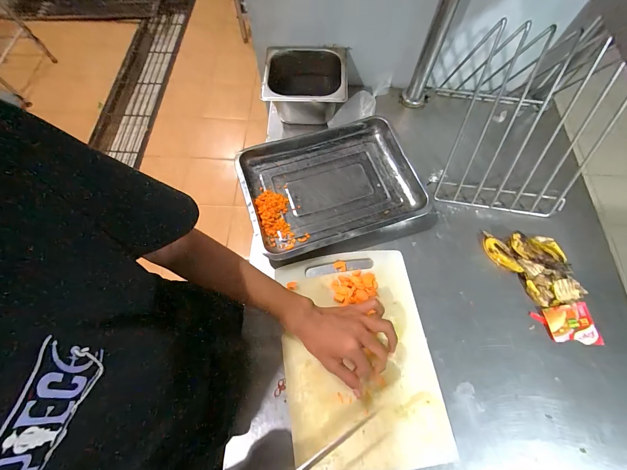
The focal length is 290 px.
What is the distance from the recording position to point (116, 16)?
1.967 m

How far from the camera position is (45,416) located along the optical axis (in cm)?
17.8

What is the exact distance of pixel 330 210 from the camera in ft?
1.957

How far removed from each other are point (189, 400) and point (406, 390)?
327 millimetres

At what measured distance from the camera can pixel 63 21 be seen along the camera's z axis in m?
1.919

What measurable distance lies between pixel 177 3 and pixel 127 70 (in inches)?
21.39

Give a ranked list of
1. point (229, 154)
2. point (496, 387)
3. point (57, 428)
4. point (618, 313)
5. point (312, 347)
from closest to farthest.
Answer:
1. point (57, 428)
2. point (312, 347)
3. point (496, 387)
4. point (618, 313)
5. point (229, 154)

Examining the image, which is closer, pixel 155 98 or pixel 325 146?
pixel 325 146

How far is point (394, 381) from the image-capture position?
0.464 m

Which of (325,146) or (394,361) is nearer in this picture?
(394,361)

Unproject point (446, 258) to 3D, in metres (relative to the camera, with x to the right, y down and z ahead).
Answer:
(0.257, 0.045, 0.561)

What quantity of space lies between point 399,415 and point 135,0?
106.63 inches

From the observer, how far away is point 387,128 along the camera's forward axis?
0.632 m

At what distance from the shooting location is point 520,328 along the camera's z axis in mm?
508

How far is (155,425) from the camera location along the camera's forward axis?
38.4cm

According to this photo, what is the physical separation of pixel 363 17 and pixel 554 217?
69.6 centimetres

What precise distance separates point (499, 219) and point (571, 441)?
1.221 feet

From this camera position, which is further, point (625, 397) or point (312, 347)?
point (625, 397)

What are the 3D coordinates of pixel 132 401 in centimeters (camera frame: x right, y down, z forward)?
(-23.7, 21.8, 38.0)

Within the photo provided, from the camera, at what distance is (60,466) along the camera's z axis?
320mm

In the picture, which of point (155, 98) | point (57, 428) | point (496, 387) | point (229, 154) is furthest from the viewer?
point (155, 98)

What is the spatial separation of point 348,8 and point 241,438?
99.1 centimetres

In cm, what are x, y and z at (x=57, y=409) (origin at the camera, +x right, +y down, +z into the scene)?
(-16.3, 11.1, 18.5)
